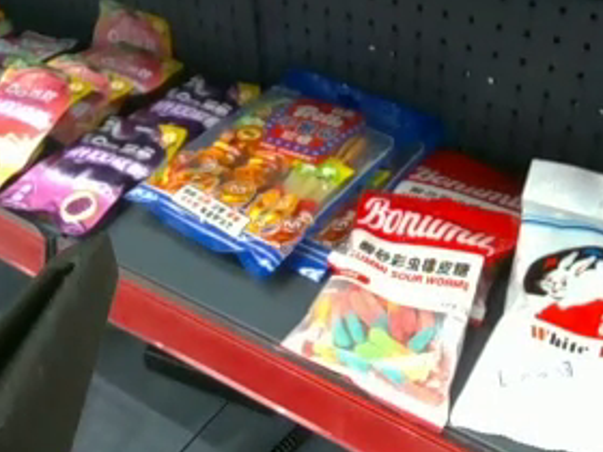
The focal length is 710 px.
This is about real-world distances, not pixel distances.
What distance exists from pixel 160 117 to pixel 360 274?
30.9cm

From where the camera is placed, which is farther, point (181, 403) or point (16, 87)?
point (181, 403)

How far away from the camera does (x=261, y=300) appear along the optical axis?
0.54 m

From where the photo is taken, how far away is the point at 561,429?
421 millimetres

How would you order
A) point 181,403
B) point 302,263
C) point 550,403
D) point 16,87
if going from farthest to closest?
point 181,403 → point 16,87 → point 302,263 → point 550,403

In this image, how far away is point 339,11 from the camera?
66.8 cm

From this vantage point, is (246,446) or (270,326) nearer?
(270,326)

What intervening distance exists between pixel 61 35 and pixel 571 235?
2.358 ft

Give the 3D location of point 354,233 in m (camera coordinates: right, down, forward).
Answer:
(0.041, 0.007, 0.535)

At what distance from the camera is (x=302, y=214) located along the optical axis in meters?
0.56

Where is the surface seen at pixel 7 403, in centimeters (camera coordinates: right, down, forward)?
(-3.5, 2.2, 8.5)

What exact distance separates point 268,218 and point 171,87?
303 millimetres

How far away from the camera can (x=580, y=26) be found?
54.5 cm

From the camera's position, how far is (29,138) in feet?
2.27

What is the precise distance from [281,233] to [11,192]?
26.6cm

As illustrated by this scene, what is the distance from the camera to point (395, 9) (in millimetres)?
631

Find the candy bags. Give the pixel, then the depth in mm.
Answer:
(265, 166), 610 mm

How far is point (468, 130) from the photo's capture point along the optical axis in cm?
65.5
